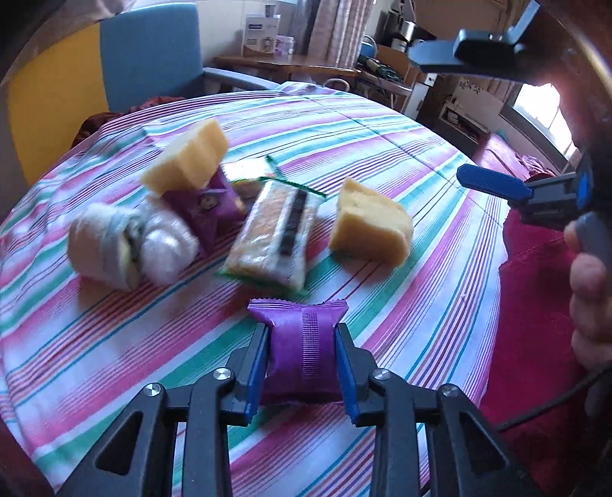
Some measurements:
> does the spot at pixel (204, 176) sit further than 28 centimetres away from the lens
no
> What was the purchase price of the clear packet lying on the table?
The purchase price of the clear packet cannot be determined from the photo.
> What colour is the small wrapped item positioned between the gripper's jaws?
The wrapped item between the jaws is purple.
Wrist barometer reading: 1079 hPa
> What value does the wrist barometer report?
1079 hPa
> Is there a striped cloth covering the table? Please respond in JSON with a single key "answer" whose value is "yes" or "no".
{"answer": "yes"}
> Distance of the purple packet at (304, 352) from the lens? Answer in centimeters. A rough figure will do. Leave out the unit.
10
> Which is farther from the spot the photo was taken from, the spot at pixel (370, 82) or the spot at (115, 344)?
spot at pixel (370, 82)
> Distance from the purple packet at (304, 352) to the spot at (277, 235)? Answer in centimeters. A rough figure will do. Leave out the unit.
8
